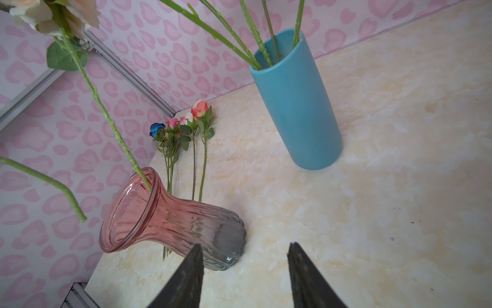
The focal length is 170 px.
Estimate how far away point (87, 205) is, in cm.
63.5
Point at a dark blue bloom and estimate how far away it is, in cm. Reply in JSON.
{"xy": [156, 126], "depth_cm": 69.8}
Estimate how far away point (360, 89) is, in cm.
37.2
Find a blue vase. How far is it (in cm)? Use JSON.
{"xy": [289, 84], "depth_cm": 20.2}
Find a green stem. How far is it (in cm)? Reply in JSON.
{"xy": [255, 32], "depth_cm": 21.9}
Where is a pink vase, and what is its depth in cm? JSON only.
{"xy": [157, 217], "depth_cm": 20.3}
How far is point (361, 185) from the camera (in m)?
0.282
